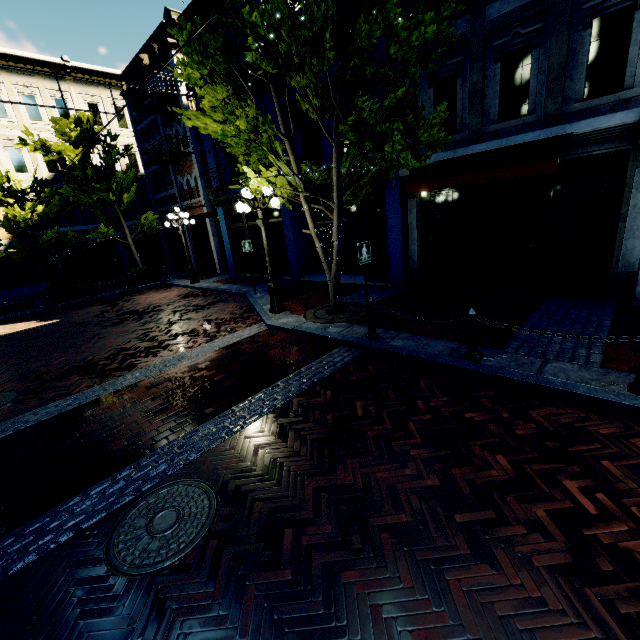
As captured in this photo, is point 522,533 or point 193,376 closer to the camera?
point 522,533

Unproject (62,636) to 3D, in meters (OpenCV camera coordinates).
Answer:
(-1.89, 2.32, 2.35)

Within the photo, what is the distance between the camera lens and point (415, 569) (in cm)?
249

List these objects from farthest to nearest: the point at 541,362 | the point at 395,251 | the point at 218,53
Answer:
the point at 395,251 > the point at 218,53 > the point at 541,362

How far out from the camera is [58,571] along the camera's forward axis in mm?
2824

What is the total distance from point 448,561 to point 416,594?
37cm

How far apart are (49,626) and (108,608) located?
1.35ft

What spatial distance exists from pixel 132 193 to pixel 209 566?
60.6 ft

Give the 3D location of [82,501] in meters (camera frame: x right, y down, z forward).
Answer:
(-2.63, 2.01, 3.54)

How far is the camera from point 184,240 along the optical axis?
15586 millimetres

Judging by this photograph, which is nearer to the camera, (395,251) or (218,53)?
(218,53)

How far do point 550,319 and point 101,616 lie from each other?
783 cm

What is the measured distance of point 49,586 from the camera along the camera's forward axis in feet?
8.89

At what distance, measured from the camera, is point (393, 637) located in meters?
2.12

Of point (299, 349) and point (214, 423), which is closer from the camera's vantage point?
point (214, 423)

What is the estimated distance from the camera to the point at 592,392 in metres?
4.06

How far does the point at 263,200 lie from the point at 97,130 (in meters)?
12.6

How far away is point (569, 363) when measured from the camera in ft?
15.8

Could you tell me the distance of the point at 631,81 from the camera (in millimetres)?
6148

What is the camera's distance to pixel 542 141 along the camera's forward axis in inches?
270

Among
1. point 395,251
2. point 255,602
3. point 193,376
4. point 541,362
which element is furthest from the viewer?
point 395,251

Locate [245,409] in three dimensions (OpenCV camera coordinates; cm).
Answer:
(-114, 137, 491)

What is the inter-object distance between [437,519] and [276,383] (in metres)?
3.33
